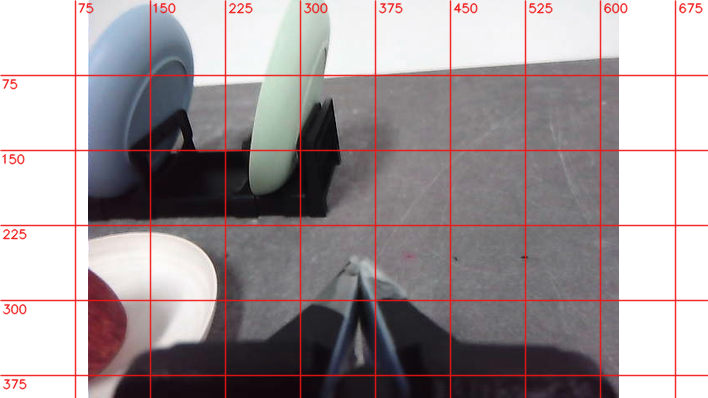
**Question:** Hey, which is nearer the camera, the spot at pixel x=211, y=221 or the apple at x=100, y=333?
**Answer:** the apple at x=100, y=333

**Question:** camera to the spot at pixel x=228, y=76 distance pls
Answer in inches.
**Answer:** roughly 30.9in

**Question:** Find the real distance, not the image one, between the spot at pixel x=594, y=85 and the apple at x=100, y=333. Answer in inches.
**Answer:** roughly 26.9in

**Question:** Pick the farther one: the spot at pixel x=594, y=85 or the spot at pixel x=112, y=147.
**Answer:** the spot at pixel x=594, y=85

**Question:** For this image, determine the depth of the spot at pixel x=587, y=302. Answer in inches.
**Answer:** roughly 10.1in

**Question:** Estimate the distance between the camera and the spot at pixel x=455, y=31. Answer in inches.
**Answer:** roughly 27.5in

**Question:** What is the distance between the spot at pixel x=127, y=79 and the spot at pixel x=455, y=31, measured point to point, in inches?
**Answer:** roughly 22.7in

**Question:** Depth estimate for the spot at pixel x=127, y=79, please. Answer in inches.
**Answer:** roughly 12.1in

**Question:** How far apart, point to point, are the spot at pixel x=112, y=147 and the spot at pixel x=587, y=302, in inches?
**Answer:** roughly 15.5in

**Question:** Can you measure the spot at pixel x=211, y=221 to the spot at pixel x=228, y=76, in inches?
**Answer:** roughly 20.0in

